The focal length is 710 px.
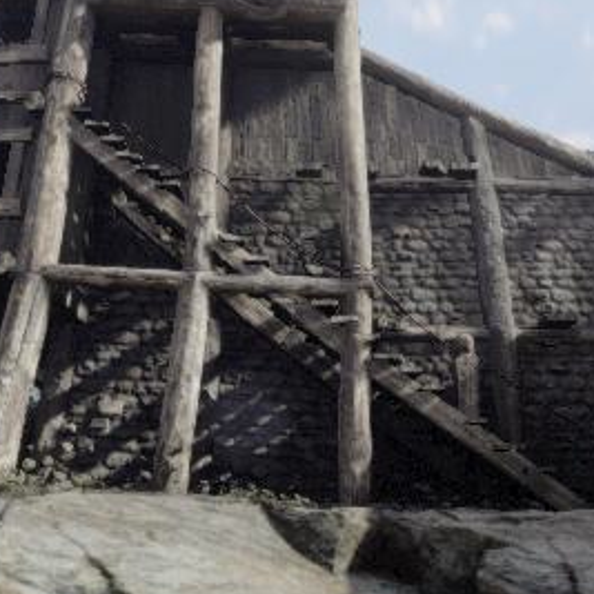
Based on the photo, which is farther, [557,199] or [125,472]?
[557,199]

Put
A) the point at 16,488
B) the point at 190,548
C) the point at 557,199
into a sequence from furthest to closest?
1. the point at 557,199
2. the point at 16,488
3. the point at 190,548

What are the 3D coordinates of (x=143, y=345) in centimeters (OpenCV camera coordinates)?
(-260, 82, 1203)

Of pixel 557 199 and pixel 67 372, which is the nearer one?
pixel 67 372

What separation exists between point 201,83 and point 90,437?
5.93m

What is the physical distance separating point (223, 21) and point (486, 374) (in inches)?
290

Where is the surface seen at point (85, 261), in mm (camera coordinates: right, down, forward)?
(-3685, -629, 12355)

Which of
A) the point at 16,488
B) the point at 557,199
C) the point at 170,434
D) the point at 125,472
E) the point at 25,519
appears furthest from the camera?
the point at 557,199

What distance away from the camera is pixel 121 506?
655cm

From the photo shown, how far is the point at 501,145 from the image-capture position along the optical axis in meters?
13.6

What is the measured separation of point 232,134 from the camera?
13455 millimetres

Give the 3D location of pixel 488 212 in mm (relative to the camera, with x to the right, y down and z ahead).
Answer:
(3440, -1531, 12864)

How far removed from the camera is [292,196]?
13064 mm

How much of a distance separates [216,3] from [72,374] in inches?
259

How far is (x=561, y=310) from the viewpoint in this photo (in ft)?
40.6

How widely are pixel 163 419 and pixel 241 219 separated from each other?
4.68 meters

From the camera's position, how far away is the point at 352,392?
955 centimetres

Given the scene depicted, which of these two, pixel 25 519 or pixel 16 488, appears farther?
pixel 16 488

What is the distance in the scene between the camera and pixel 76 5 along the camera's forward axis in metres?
11.6

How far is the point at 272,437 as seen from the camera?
37.9 feet

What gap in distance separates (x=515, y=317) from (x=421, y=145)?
3705mm

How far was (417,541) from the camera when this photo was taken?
24.9 feet

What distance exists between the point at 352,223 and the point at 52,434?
5.88 metres
